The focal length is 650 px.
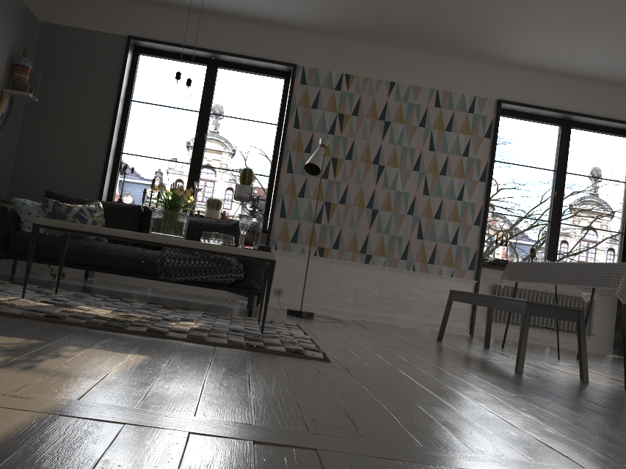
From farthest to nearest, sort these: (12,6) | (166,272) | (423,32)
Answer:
(423,32), (12,6), (166,272)

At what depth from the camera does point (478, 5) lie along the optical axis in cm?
577

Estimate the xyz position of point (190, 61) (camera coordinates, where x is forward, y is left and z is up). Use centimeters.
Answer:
(707, 136, 191)

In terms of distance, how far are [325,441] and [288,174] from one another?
5360mm

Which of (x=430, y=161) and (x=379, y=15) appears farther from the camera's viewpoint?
(x=430, y=161)

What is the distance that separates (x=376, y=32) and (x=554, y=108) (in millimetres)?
2224

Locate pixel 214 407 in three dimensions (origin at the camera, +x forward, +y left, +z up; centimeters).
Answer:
(190, 29, -50)

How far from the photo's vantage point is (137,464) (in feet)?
4.29

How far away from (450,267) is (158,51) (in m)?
3.97

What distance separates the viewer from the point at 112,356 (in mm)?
2480

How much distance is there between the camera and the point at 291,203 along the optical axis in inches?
273

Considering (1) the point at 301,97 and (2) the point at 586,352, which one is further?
(1) the point at 301,97

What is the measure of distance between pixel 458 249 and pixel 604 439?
4802 millimetres

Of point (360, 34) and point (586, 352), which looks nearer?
point (586, 352)

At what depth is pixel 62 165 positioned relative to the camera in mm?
6689

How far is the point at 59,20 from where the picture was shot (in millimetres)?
6740

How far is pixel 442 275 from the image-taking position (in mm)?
7054

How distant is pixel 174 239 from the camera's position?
3.88 m

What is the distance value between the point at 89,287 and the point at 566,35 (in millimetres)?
4986

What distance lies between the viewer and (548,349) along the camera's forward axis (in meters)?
6.91

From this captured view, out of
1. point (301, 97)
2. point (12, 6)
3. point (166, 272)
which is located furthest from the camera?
point (301, 97)

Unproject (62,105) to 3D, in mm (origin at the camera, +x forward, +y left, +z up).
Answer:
(6710, 2643, 1363)

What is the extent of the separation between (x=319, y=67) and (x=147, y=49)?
6.28 feet
